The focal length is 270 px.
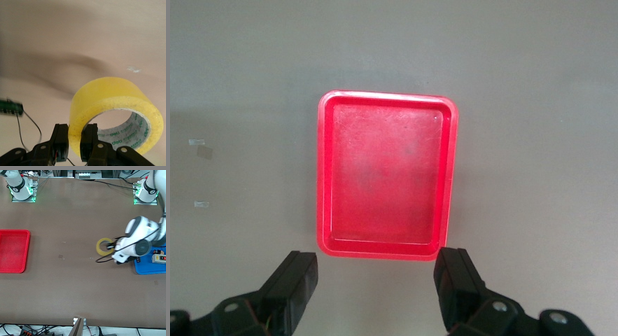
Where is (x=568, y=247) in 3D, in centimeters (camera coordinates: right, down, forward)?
(37.9, 17.0, 58.8)

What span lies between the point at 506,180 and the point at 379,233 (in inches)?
11.38

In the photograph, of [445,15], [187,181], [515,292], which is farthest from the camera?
[515,292]

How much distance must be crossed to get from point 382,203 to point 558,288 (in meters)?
0.441

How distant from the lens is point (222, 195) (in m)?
0.565

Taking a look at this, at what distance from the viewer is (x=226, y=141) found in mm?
547

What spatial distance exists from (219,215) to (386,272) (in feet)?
1.247

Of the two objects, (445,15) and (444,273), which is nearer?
(444,273)

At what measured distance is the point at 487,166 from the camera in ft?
1.830

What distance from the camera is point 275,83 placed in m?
0.528

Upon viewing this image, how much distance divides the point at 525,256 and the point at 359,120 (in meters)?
0.461

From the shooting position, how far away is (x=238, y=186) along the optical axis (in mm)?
562

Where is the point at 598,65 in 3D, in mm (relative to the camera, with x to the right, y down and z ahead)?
(397, -202, 525)

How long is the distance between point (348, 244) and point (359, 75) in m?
0.345

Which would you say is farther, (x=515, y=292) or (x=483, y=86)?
(x=515, y=292)

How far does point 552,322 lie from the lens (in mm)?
119

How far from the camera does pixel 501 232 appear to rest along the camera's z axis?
582mm

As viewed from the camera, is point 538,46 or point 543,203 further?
point 543,203

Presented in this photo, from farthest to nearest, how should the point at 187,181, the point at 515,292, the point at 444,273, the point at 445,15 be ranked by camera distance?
1. the point at 515,292
2. the point at 187,181
3. the point at 445,15
4. the point at 444,273

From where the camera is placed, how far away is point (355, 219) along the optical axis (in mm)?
575

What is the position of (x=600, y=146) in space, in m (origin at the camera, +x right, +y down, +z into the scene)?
(0.420, -0.046, 0.552)

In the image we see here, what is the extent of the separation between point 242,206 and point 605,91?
0.778 m

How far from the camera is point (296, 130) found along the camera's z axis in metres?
0.544
